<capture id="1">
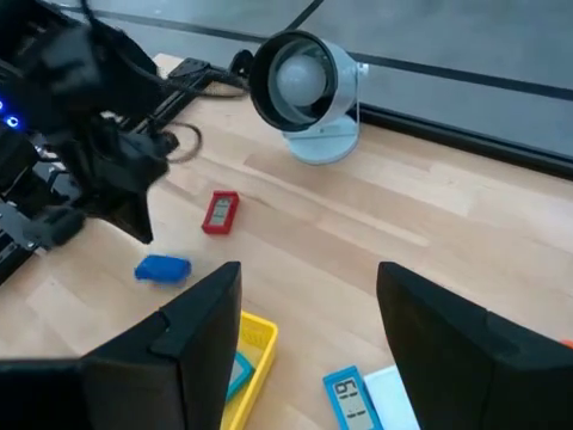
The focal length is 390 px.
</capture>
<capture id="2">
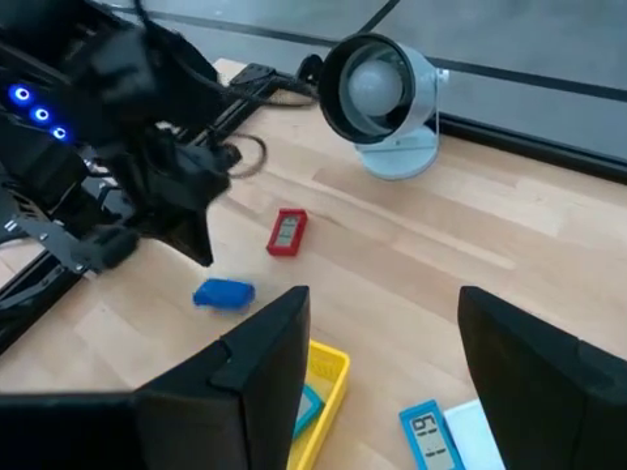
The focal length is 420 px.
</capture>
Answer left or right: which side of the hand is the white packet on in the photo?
Right.

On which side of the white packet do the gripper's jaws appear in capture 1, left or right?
Left.

